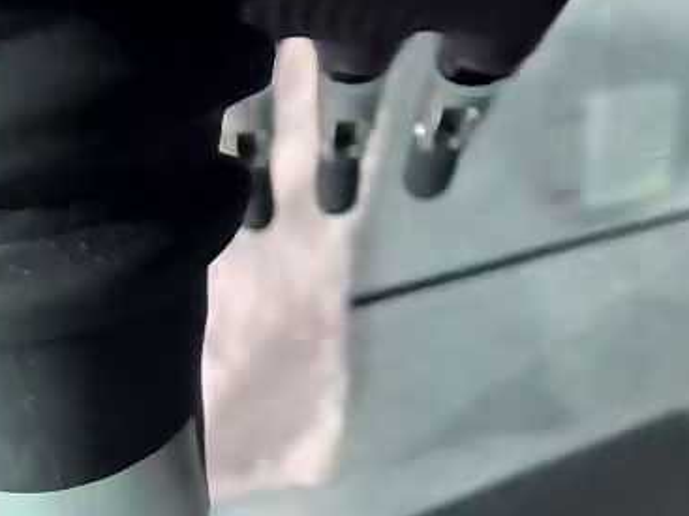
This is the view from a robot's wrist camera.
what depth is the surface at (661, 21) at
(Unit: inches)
roughly 19.2 inches
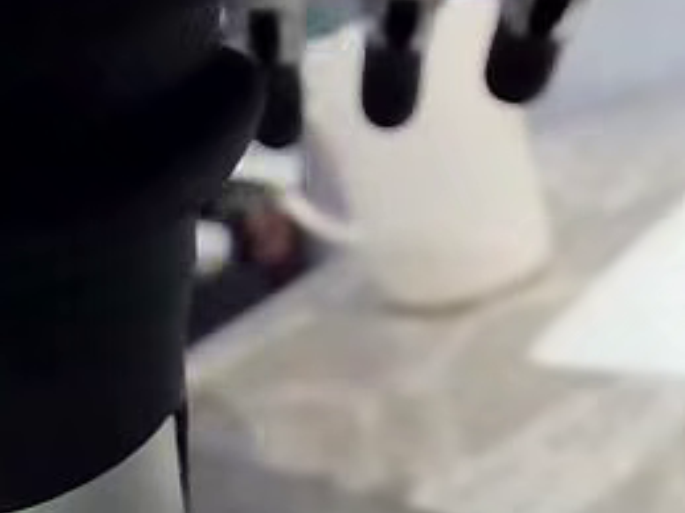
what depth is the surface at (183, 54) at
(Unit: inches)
roughly 2.6 inches
